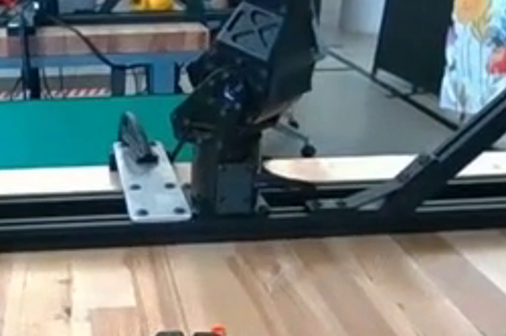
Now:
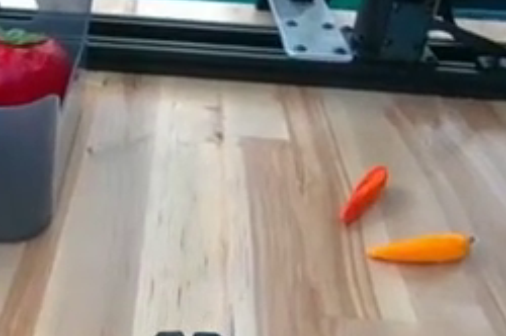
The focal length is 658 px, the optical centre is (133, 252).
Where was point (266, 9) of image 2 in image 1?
[116, 171]
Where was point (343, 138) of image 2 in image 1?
[187, 297]
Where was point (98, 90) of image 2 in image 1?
out of view
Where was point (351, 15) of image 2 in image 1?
[193, 170]
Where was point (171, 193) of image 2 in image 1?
out of view
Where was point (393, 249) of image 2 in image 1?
out of view
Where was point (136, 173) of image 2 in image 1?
out of view
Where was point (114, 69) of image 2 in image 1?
out of view
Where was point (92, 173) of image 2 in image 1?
out of view
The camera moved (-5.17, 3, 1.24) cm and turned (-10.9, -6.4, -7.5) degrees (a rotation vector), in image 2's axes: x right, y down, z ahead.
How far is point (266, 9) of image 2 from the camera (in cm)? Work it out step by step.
Same point in image 1: (116, 171)
Lens distortion: small
Corrected for the turn = (116, 171) rotated by (10.9, 6.4, 7.5) degrees = (210, 42)
Shift in x = 210 - 266 = -56 px
Pixels from centre = 210 - 133 = 77 px
Depth = (focal length * move right - pixels from centre * move ahead) / shift = (658 * (-5.17) - 77 * 1.24) / (-56) = (-3401.86 - 95.48) / (-56) = -3497.34 / (-56) = 62.5 cm
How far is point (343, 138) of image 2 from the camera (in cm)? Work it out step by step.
Same point in image 1: (187, 297)
Lens distortion: small
Corrected for the turn = (187, 297) rotated by (10.9, 6.4, 7.5) degrees = (264, 183)
Shift in x = 264 - 343 = -79 px
Pixels from centre = 264 - 133 = 131 px
Depth = (focal length * move right - pixels from centre * move ahead) / shift = (658 * (-5.17) - 131 * 1.24) / (-79) = (-3401.86 - 162.44) / (-79) = -3564.3 / (-79) = 45.1 cm
